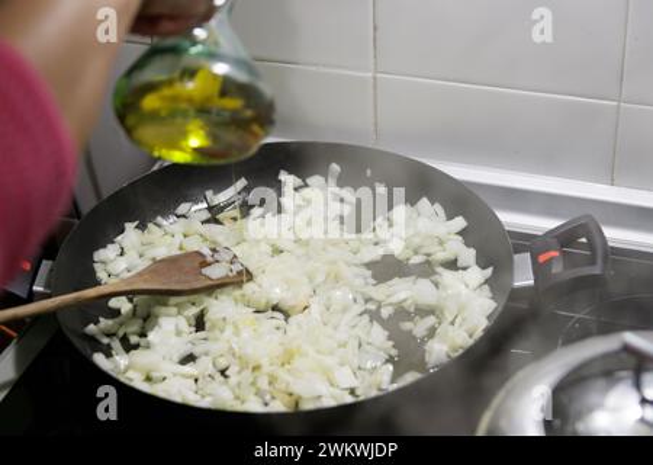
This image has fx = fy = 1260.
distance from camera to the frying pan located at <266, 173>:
102.4 cm
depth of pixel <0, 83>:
58.3 cm
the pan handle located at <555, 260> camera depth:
92.0 cm
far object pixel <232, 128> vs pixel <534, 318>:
Pixel <534, 318>
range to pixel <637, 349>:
73.5 cm
